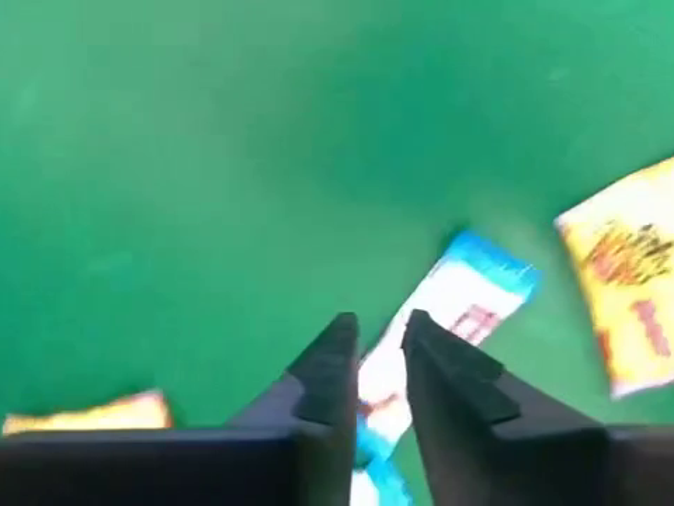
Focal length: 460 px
Lateral shift needed to align the end effector with the yellow packet @ (671, 267)?

Right: 90 millimetres.

With respect to the gripper, is the slim white-and-blue packet @ (455, 316) located on the left or on the right?

Right.

